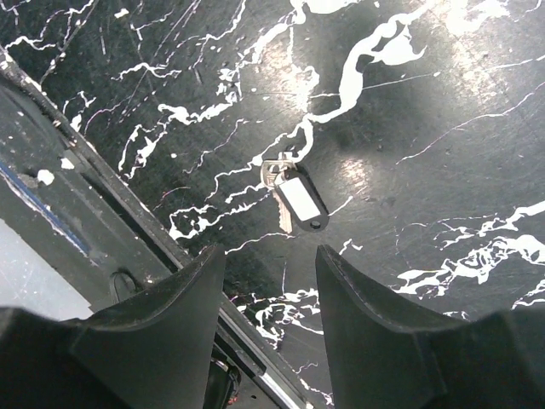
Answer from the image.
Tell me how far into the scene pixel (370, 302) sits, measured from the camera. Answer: 0.083 m
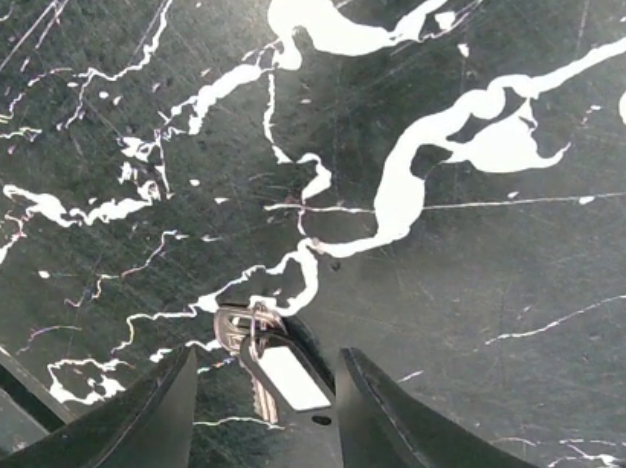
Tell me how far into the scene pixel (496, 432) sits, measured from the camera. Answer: 0.187 m
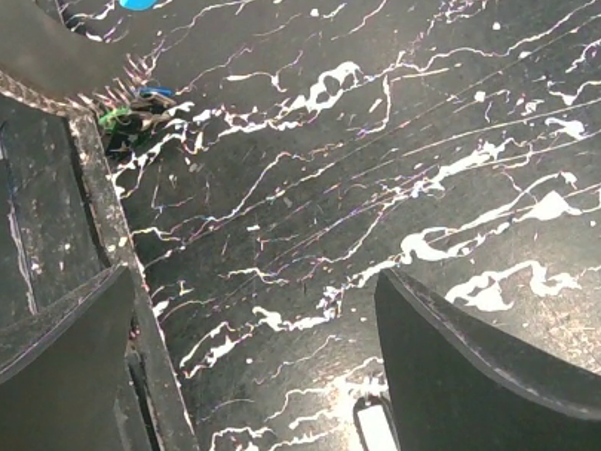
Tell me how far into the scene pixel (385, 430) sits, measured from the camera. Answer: 0.332 m
